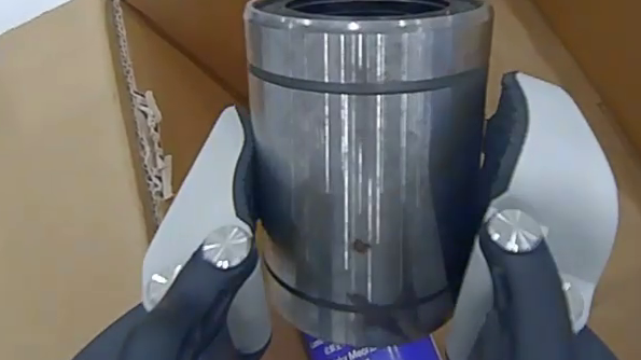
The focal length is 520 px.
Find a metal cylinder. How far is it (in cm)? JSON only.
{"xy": [370, 60], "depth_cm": 9.2}
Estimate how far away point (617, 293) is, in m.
0.276
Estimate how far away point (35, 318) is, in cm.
19.8
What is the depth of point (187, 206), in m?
0.100
